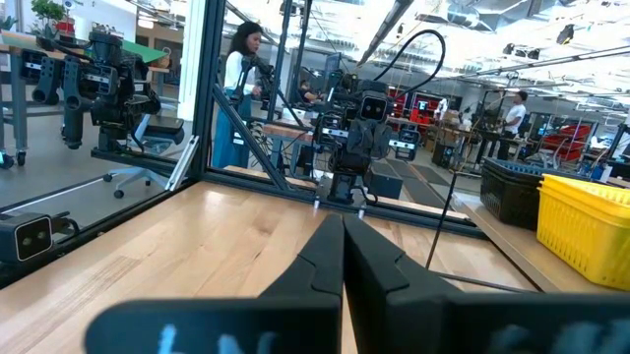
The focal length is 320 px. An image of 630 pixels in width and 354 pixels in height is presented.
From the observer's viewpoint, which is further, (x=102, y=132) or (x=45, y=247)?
(x=102, y=132)

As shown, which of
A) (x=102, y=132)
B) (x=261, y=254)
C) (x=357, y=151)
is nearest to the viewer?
(x=261, y=254)

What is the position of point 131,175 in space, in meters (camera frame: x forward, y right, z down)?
(3.040, -1.782, 0.006)

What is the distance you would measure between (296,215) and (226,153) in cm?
181.5

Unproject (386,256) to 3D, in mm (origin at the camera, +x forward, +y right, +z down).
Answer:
(72, 16, 18)

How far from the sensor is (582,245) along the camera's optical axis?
0.895ft

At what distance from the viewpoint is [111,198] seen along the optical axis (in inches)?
100.02

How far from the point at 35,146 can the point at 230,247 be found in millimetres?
3844

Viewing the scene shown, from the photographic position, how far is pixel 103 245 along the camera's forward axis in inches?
17.92

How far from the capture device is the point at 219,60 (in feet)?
2.461

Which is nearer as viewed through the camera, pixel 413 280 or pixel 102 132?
pixel 413 280

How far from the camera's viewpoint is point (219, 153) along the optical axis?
238.1 cm

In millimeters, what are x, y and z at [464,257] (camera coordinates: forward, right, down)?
(633, 297, 165)

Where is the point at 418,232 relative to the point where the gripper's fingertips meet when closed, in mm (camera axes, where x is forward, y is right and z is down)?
(618, 225, 114)

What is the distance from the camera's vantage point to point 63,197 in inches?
93.53

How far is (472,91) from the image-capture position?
5.084 m

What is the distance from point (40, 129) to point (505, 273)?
15.950ft

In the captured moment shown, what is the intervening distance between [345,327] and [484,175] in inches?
11.69

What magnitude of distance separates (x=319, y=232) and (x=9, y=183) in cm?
324.1

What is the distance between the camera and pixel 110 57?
71.7 centimetres

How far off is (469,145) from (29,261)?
5.456 m

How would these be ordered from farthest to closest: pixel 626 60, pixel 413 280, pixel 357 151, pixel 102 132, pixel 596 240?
pixel 626 60 → pixel 102 132 → pixel 357 151 → pixel 596 240 → pixel 413 280

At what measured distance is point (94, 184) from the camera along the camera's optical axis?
8.920 feet

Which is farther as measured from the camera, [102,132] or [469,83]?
[469,83]

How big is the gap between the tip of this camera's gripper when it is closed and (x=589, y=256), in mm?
274

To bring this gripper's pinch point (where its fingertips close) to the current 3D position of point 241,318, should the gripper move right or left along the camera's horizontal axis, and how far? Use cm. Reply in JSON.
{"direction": "left", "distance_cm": 1.8}

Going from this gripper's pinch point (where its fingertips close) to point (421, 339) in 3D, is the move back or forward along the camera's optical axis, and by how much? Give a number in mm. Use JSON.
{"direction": "back", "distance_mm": 62}
